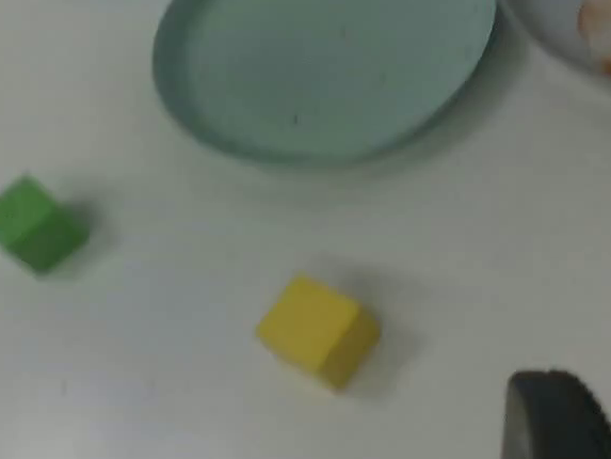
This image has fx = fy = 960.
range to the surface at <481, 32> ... 485 millimetres
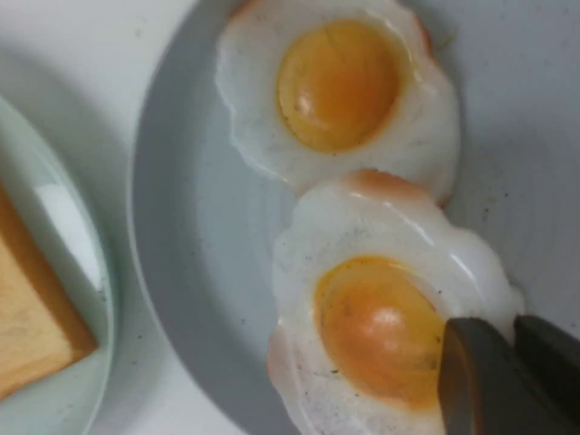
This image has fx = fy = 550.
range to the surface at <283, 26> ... 176 millimetres
